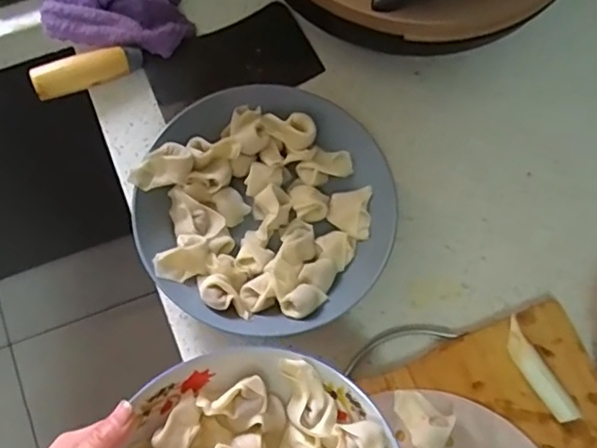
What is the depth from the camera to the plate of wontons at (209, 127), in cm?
50.5
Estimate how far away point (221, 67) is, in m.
0.53
